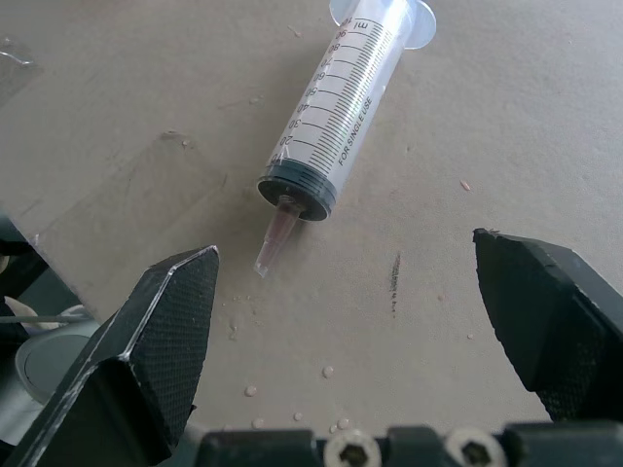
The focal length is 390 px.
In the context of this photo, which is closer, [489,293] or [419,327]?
[489,293]

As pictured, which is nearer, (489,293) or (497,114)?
(489,293)

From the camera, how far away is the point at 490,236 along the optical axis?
9.3 centimetres

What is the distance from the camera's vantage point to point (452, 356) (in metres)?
0.170

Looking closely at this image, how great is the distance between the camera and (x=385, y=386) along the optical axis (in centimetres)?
16.8

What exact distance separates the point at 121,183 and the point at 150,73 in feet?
0.259

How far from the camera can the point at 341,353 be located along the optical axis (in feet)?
0.573

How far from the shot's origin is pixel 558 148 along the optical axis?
216 mm

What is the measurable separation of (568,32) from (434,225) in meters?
0.172

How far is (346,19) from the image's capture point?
0.704ft

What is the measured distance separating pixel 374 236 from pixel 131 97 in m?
0.169

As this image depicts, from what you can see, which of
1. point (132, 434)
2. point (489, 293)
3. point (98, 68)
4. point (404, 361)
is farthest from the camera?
point (98, 68)

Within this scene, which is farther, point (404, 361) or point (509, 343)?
point (404, 361)

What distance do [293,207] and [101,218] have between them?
0.104m

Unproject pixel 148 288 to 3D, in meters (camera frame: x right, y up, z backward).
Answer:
(-0.030, -0.011, -0.072)

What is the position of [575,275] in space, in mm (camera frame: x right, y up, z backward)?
(48, -8, -68)

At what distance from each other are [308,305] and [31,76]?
230 millimetres

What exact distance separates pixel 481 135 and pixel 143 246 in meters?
0.197

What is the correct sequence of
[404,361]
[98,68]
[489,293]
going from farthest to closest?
[98,68]
[404,361]
[489,293]

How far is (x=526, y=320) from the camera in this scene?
0.078 meters

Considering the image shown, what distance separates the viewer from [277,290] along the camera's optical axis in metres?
0.186

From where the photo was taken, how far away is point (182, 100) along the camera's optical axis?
23.0cm

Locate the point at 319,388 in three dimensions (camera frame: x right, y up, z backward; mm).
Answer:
(6, -70, -170)
